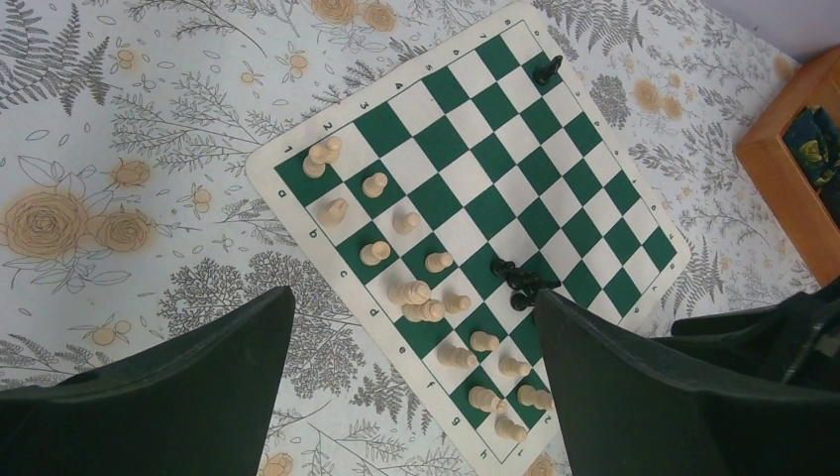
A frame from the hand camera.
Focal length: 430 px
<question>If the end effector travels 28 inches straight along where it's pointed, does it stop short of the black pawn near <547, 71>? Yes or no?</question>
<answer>No.</answer>
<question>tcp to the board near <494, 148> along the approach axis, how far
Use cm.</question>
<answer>23.7 centimeters.</answer>
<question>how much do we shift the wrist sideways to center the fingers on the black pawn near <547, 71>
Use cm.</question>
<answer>12.3 centimeters to the right.</answer>
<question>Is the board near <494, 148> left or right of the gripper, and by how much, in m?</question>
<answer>0.068 meters to the right.</answer>
